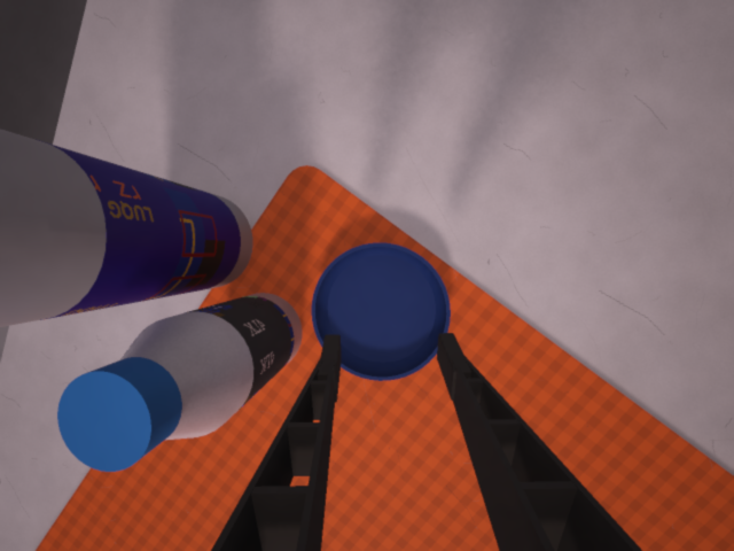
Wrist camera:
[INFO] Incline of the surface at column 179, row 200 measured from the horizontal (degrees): 90 degrees
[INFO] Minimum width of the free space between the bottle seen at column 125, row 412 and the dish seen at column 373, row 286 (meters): 0.012m
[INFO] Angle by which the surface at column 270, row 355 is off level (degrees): 90 degrees
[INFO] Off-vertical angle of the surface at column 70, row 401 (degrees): 90 degrees
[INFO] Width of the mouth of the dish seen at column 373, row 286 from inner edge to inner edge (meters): 0.072m
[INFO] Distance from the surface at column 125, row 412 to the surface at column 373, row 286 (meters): 0.124m
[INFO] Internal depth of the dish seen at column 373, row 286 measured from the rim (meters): 0.011m
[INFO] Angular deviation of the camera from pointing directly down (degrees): 8 degrees
